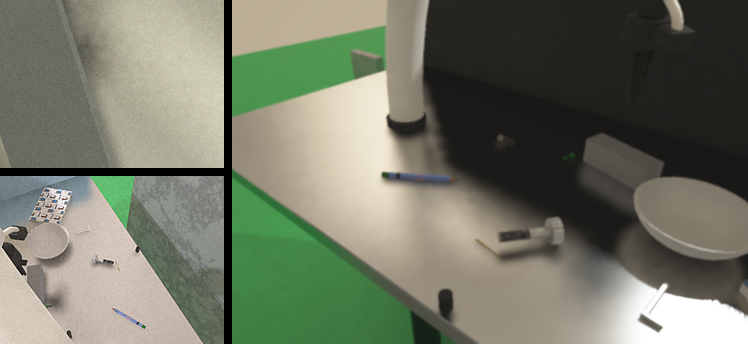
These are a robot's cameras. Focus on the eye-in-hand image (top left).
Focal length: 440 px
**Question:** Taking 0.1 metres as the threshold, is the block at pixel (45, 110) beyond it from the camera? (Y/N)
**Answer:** Y.

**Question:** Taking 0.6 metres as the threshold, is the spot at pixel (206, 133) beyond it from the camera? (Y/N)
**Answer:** N.

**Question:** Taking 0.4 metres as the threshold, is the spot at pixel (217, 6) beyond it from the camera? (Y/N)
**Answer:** N.

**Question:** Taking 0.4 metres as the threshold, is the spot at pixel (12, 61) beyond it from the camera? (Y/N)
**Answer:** N.

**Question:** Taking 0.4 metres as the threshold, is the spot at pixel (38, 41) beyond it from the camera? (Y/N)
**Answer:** N.

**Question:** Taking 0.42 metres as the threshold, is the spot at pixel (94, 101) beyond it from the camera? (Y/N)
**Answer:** N.

